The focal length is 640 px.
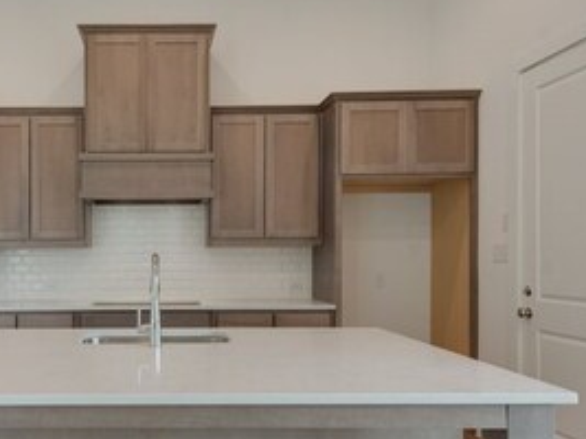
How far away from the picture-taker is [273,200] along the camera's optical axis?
464 cm

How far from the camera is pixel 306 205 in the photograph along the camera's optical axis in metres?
4.67

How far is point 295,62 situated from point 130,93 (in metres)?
1.40

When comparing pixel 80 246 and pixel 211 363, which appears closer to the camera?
pixel 211 363

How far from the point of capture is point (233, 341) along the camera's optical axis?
2.56m

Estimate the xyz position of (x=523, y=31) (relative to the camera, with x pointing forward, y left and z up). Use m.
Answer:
(4.13, -1.25, 1.05)

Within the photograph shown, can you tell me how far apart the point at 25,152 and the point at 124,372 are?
3.07m

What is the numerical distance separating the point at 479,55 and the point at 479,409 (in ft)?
11.2

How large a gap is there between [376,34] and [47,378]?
4.27 metres

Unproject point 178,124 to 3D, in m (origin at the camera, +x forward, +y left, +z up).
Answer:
(4.34, 0.79, 0.64)

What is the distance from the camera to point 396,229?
203 inches

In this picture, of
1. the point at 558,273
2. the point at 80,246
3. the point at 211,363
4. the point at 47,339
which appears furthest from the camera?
the point at 80,246

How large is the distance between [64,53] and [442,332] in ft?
11.5

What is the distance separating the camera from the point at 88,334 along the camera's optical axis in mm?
2571

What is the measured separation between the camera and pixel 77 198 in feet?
14.2

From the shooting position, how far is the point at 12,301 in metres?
4.38

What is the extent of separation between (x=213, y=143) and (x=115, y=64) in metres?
0.87

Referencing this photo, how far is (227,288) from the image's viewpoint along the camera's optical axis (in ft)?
15.9

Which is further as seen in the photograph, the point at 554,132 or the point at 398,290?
the point at 398,290

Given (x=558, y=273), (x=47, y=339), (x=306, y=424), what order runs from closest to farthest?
1. (x=306, y=424)
2. (x=47, y=339)
3. (x=558, y=273)

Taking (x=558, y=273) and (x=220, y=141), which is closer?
(x=558, y=273)

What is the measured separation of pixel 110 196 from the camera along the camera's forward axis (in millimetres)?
4239

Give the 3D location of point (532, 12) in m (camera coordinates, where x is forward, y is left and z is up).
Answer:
(4.06, -1.27, 1.14)
